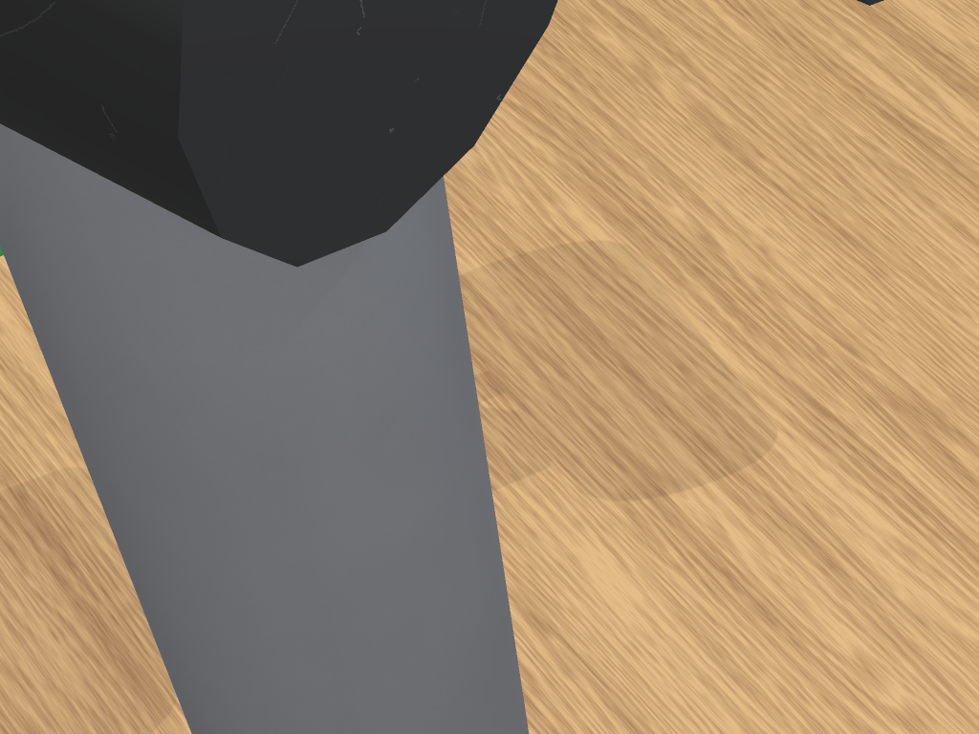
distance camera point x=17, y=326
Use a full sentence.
Relative to the camera, point x=17, y=326 sits at a depth of 114.7 centimetres.

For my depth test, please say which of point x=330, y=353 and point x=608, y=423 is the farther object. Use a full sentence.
Of point x=330, y=353 and point x=608, y=423, the more distant from the viewpoint is point x=608, y=423.

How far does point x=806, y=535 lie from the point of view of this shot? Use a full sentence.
Relative to the camera, point x=806, y=535 sits at a depth of 105.7 centimetres.

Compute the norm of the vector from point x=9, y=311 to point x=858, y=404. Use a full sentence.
Between point x=9, y=311 and point x=858, y=404, the distance is 40.1 centimetres.

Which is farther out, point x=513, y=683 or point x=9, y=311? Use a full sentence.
Measured from the camera, the farther of point x=513, y=683 and point x=9, y=311 is point x=9, y=311.

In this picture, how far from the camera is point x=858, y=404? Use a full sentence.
The camera sees point x=858, y=404 at a depth of 110.7 centimetres.

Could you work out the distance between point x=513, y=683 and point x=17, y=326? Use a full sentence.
As the crow flies, point x=513, y=683 to point x=17, y=326 is 63.0 centimetres.

